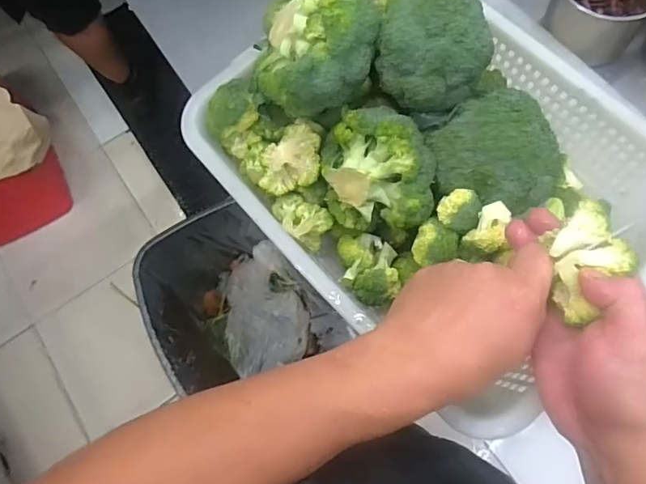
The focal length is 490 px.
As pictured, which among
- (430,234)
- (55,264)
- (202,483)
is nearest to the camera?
(202,483)

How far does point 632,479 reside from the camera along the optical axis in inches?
10.60

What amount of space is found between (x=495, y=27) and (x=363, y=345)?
1.115ft

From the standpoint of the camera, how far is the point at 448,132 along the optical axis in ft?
1.342

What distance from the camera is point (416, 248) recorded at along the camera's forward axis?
0.426 m

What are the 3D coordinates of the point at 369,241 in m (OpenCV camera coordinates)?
(0.046, -0.001, 0.467)

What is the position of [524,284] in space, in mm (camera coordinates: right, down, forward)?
(120, 25, 285)

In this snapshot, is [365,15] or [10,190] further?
[10,190]

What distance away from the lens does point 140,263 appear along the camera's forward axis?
91.0 centimetres

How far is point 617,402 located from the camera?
26.1 centimetres

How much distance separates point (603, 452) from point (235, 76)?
0.414 metres

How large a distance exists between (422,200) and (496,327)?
0.150 metres

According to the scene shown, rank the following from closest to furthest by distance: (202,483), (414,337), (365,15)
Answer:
(202,483), (414,337), (365,15)

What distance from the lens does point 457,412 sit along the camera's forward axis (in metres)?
0.344

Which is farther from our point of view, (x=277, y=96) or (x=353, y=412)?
(x=277, y=96)

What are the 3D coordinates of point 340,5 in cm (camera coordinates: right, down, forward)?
(1.4, -18.0, 36.7)

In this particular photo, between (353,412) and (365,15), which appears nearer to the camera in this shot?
(353,412)

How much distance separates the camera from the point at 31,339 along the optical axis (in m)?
1.403

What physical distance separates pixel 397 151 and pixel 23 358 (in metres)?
1.365

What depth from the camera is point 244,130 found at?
0.454 meters

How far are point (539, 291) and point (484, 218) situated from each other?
0.405ft

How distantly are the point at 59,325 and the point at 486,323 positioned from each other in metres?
1.409

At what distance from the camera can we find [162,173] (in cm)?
151.8
